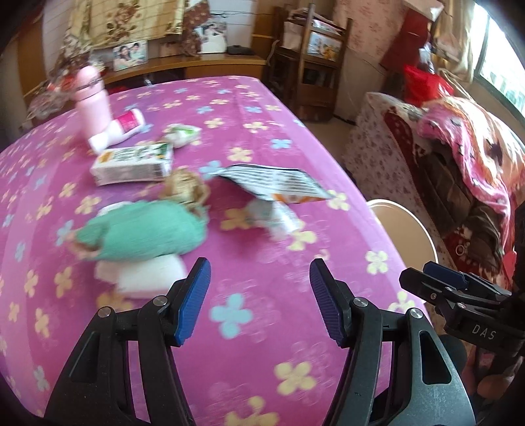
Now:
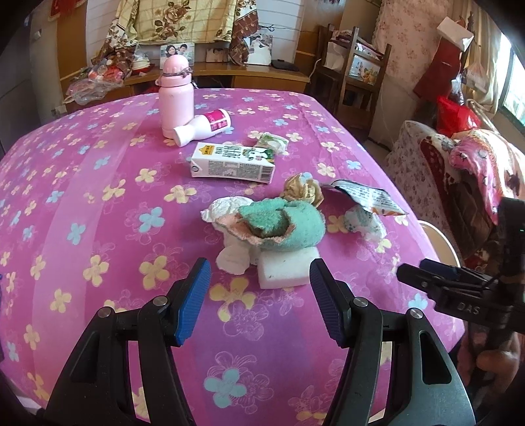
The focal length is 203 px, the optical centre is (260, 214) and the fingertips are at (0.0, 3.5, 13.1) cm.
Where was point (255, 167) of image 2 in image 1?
[144, 166]
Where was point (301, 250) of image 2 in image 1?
[151, 260]
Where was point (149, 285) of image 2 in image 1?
[60, 294]
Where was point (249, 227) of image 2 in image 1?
[78, 242]
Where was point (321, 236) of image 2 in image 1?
[185, 240]
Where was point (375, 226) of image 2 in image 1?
[279, 218]
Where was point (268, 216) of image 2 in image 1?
[93, 229]
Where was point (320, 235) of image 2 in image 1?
[180, 240]
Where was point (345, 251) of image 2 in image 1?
[241, 252]
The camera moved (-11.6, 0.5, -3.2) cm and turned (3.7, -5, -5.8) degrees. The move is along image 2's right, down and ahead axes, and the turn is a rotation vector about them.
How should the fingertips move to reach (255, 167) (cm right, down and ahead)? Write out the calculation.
Same point in image 1: (144, 166)
Lens distortion: too large to triangulate
Depth by eye ≈ 27.7 cm
Right of the camera ≈ -0.7 cm
Down from the camera ≈ -6.6 cm
Offset = (right, down, depth) - fingertips = (-0.7, -6.6, 27.7) - (0.0, 3.5, 13.1) = (-0.7, -10.1, 14.6) cm
Between the fingers? no
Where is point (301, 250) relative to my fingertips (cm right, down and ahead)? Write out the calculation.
Same point in image 1: (151, 260)
Lens distortion: too large to triangulate
Depth by eye ≈ 18.5 cm
Right of the camera ≈ 3.9 cm
Down from the camera ≈ 3.4 cm
Offset = (right, down, depth) - fingertips = (3.9, 3.4, 18.5) - (0.0, 3.5, 13.1) = (3.9, -0.1, 5.4) cm
Between the fingers? no
